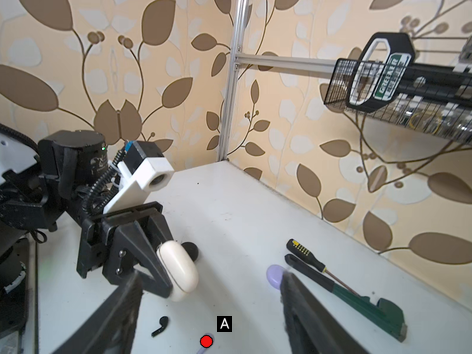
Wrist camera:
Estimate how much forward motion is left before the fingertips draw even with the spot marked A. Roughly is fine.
11 cm

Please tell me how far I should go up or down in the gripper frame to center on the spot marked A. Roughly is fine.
Down by 29 cm

